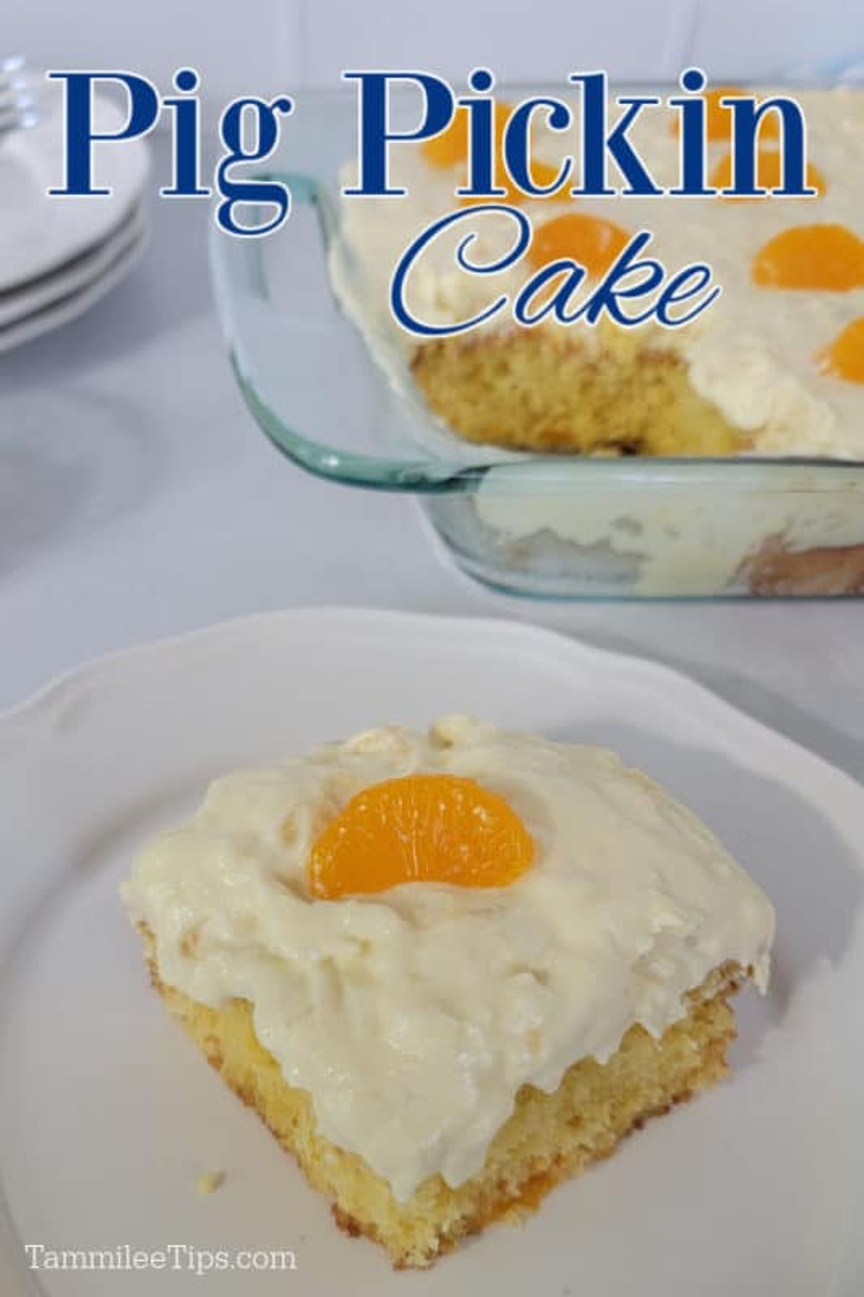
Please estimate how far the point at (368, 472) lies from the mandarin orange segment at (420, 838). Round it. Approx. 8 centimetres.
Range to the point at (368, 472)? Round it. Approx. 38 centimetres.
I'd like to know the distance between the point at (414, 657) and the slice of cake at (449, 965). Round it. Approx. 10 centimetres.
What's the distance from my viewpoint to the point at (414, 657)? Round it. Approx. 40 centimetres.
